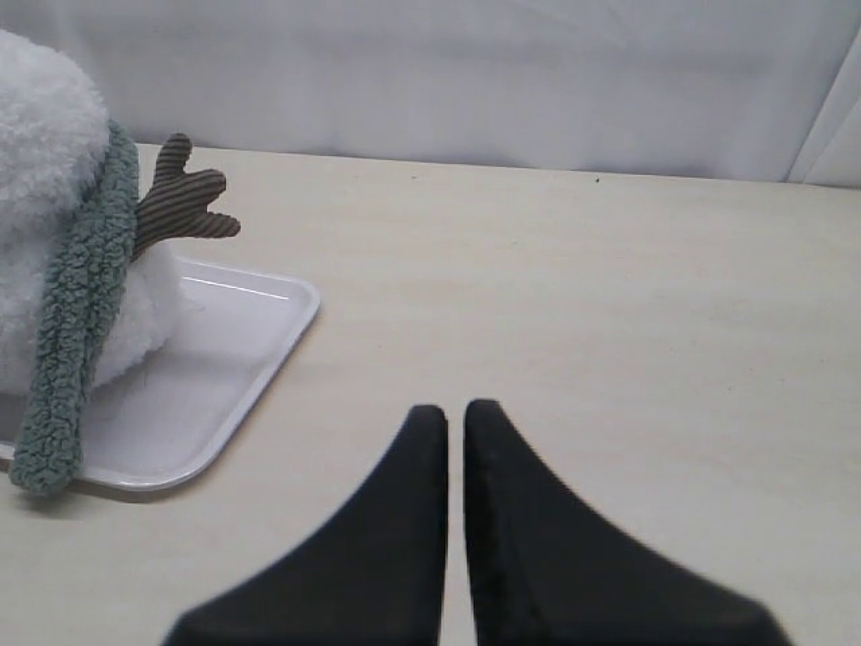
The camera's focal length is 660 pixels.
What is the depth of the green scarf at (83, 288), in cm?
33.0
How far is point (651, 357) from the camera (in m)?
0.45
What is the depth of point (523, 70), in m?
0.65
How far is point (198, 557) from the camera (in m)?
0.30
